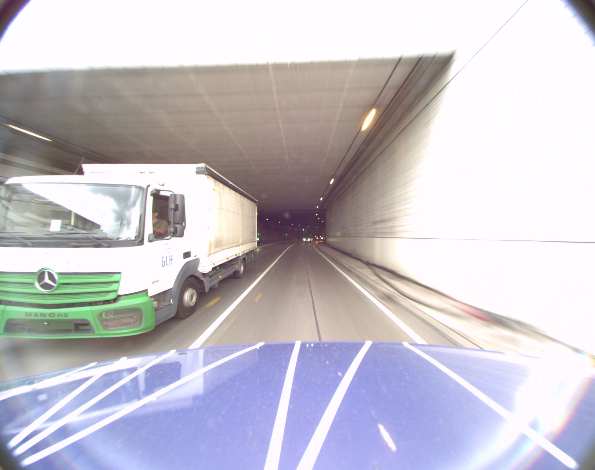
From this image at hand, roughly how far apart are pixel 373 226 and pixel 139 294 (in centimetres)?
877

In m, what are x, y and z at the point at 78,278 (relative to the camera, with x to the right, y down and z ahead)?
(-2.83, 0.53, 2.69)

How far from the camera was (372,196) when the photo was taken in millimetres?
9461

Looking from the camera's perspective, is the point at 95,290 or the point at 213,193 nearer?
the point at 95,290

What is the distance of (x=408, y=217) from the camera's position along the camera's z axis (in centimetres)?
634

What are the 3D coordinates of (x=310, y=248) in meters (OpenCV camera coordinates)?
(1.21, 1.22, 22.35)

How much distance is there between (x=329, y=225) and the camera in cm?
2593

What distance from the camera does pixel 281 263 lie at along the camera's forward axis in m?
12.0

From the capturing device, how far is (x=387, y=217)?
25.9 ft

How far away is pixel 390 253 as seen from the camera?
7674 millimetres

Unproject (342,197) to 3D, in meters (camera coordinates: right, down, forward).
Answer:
(3.52, -3.24, 16.87)

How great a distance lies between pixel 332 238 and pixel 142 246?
20548 mm

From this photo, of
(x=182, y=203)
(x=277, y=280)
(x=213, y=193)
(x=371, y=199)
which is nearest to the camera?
(x=182, y=203)

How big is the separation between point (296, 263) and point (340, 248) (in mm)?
6798

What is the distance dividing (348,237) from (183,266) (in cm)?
1234

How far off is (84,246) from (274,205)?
78.6ft

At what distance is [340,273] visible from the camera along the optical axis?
8.66 metres

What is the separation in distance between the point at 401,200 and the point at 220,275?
20.1 feet

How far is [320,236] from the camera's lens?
191 feet

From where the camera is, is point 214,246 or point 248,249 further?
point 248,249

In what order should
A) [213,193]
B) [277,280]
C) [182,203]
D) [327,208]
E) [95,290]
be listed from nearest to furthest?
[95,290]
[182,203]
[213,193]
[277,280]
[327,208]

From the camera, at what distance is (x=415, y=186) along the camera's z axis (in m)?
5.95

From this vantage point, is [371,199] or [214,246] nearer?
[214,246]
